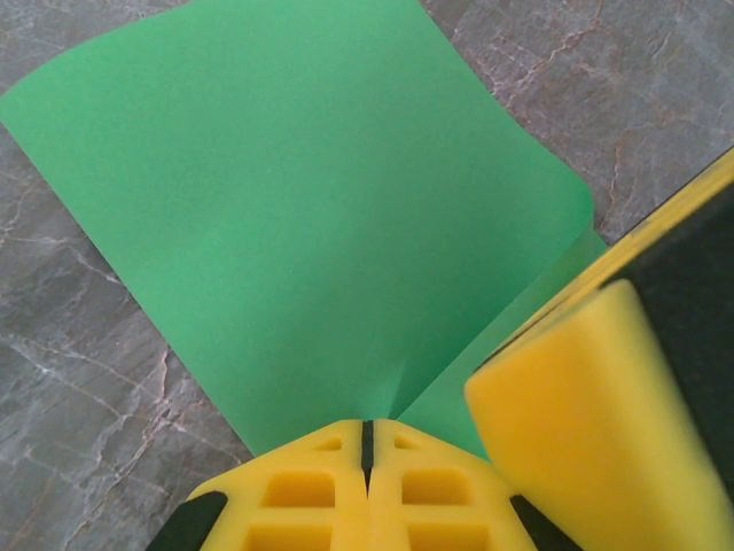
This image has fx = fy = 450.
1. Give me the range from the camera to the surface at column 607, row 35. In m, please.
That's 0.119 metres.
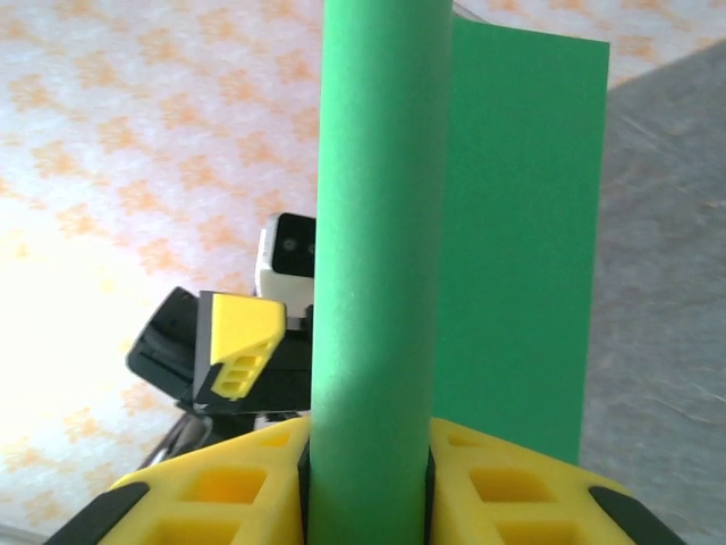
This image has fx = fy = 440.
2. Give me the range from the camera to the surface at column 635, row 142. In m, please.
That's 0.583 metres.
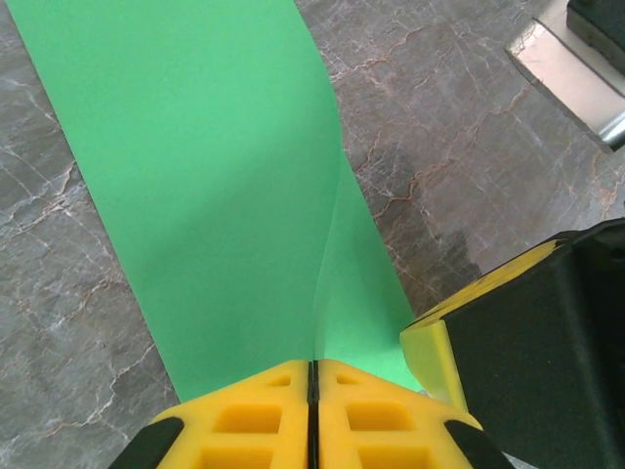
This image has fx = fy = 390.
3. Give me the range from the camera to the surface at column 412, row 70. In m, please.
That's 0.173 metres.
